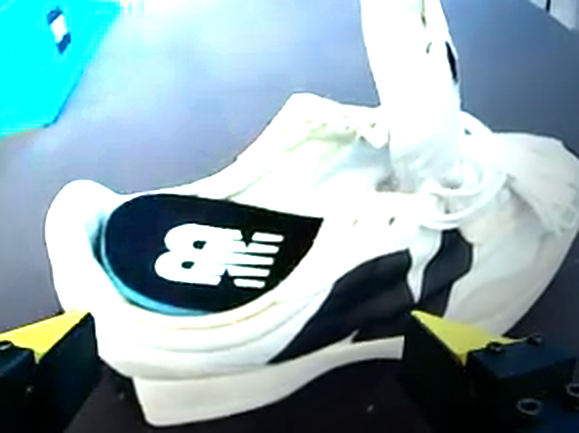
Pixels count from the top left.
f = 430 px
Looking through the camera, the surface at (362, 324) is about 0.171 m away.
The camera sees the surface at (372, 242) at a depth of 0.150 m.
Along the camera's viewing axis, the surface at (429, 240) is 0.166 m out.
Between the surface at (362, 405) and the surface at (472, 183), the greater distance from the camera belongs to the surface at (362, 405).
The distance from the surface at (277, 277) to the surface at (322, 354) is 0.047 m.
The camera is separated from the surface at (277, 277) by 0.170 m.
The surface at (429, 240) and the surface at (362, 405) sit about 0.092 m from each other.
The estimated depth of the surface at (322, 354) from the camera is 0.189 m.
